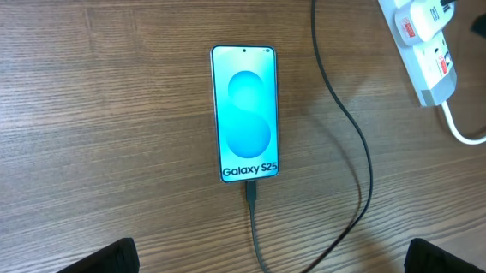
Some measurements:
**How far must the end effector move forward until its tips are level with the phone at (243, 63)?
A. 84 centimetres
B. 44 centimetres
C. 23 centimetres**
C

**For the fingers to point straight at the phone at (243, 63), how much horizontal and vertical travel is needed?
A. right 3 centimetres, up 3 centimetres
B. left 3 centimetres, up 3 centimetres
C. right 3 centimetres, down 3 centimetres
D. left 3 centimetres, down 3 centimetres**
B

